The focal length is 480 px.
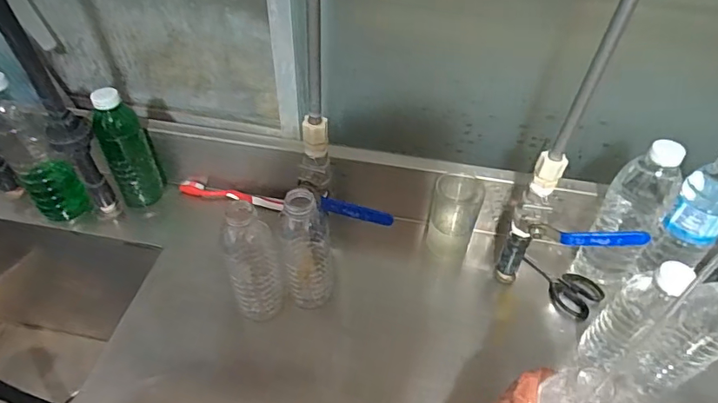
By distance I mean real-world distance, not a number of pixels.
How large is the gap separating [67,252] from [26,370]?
0.243 metres

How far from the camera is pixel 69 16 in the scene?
2.436 feet

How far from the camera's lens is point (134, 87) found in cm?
81.2

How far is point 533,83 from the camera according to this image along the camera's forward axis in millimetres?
645

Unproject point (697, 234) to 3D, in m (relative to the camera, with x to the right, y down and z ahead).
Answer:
(0.374, 0.037, 0.533)

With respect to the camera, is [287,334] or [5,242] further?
[5,242]

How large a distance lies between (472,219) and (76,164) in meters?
0.508

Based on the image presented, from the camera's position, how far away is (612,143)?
650mm

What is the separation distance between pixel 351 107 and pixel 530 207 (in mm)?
313

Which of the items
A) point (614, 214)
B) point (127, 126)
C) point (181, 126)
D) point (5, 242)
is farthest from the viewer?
point (5, 242)

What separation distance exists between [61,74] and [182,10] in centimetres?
28.8

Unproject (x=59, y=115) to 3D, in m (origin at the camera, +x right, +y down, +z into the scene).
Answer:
(-0.351, -0.101, 0.565)

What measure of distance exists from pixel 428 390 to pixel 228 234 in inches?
10.85

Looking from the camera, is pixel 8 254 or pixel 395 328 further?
pixel 8 254

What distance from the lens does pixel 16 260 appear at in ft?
3.525

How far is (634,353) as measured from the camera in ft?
1.668

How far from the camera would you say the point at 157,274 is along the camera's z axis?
0.643m

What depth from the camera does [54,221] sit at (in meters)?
0.695

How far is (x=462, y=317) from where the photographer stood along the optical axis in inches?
24.17

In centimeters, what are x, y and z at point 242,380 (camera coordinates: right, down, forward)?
(-12.9, 19.9, 53.6)

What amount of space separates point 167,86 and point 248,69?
0.523 feet

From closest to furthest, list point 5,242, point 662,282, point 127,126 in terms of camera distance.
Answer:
point 662,282 < point 127,126 < point 5,242

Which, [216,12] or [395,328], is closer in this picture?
[395,328]
